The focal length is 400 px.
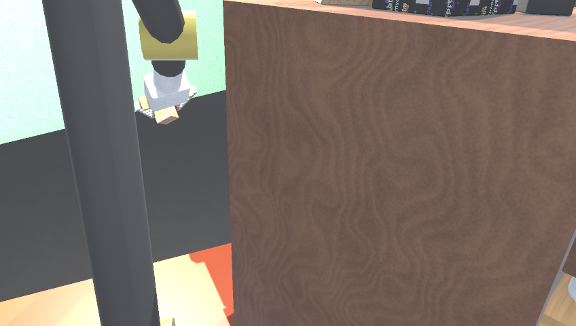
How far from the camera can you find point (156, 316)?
1.089 feet

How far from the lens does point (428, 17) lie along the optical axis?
24.5 centimetres

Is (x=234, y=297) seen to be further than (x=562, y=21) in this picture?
Yes

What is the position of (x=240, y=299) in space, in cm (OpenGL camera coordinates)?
(-5.4, -15.6, -45.2)

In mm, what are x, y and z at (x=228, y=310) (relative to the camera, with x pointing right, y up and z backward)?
(-78, -194, -524)

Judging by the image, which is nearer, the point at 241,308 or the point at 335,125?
the point at 335,125

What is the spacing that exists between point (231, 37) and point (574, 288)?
0.383 m

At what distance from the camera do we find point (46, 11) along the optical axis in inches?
9.36

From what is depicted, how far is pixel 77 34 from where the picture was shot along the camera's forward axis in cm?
23.7

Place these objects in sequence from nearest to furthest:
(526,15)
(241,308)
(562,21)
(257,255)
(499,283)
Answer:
(499,283), (562,21), (526,15), (257,255), (241,308)

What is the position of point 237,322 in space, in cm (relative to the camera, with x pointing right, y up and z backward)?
(-6.1, -19.2, -47.6)

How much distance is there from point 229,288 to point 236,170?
0.247m

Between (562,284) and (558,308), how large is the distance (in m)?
0.038

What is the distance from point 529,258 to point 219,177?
2141mm

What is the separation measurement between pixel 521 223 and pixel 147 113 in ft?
2.047

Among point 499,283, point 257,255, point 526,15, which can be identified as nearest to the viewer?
point 499,283

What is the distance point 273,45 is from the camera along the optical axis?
0.975 feet

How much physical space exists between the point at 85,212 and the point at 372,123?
207mm

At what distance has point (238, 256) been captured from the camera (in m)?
0.428

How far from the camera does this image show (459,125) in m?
0.211

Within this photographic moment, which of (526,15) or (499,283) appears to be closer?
(499,283)

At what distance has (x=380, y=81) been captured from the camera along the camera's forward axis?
0.784 feet

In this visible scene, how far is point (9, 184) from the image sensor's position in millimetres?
2131
